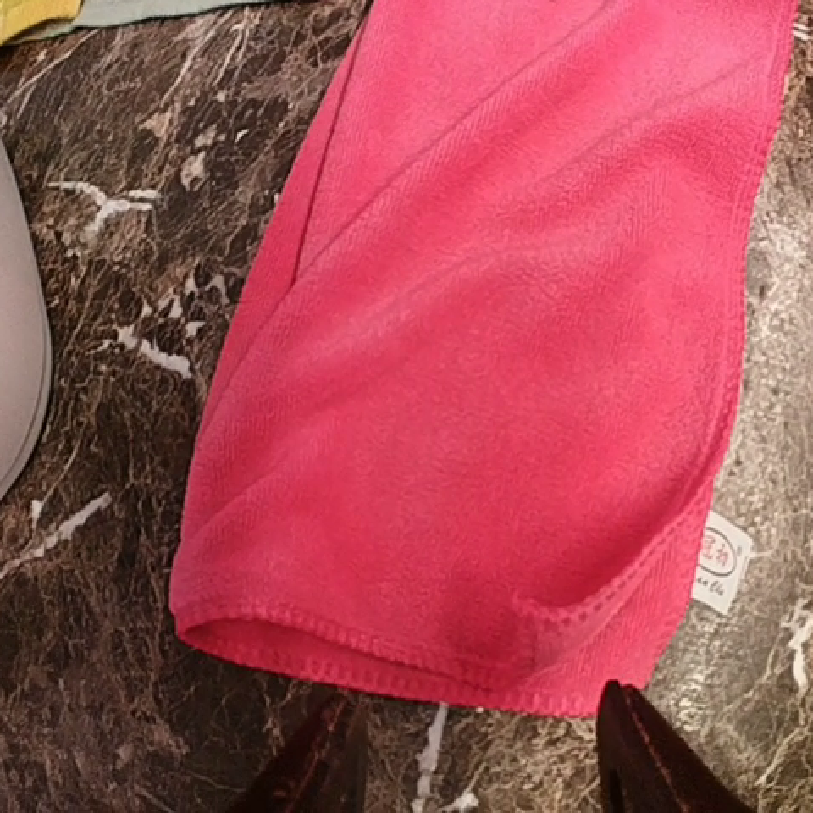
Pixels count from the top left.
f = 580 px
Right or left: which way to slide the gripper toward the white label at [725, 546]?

right

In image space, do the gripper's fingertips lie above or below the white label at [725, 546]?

Below.

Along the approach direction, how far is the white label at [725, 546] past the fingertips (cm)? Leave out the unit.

6.6

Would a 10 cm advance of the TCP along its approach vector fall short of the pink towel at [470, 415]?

No.

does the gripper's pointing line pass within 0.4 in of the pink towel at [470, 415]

No.

